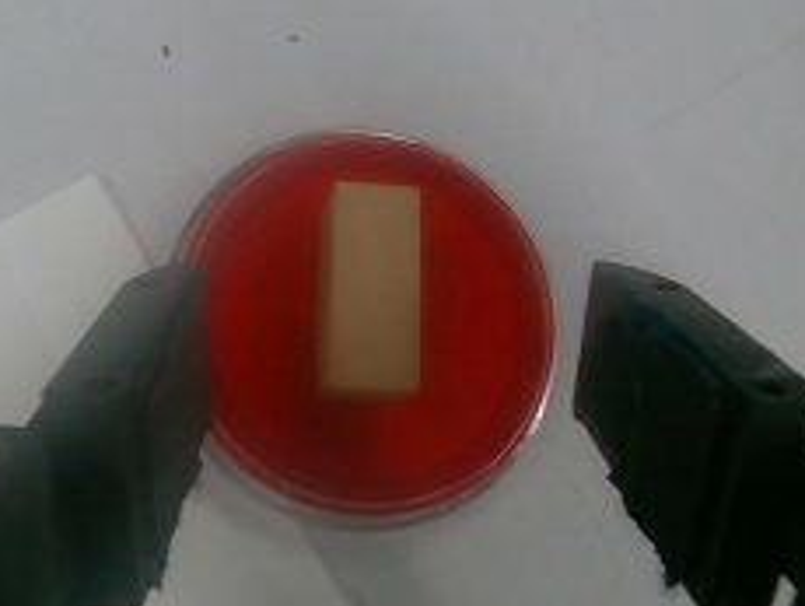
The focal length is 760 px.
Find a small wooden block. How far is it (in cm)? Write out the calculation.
Position in the image: (376, 225)
Opposite edges: (372, 187), (372, 394)
Span in pixels = 394 - 187 = 207 px
True span ≈ 3.6 cm
Depth = focal length · true span / span in pixels = 760 · 3.6 / 207 = 13.2 cm
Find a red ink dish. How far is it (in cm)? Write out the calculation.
Position in the image: (365, 457)
Opposite edges: (338, 134), (410, 517)
Span in pixels = √((410 - 338)² + (517 - 134)²) = 390 px
True span ≈ 7.6 cm
Depth = focal length · true span / span in pixels = 760 · 7.6 / 390 = 14.8 cm
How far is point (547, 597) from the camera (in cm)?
15.8
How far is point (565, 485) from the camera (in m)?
0.16
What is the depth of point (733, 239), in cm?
18.2
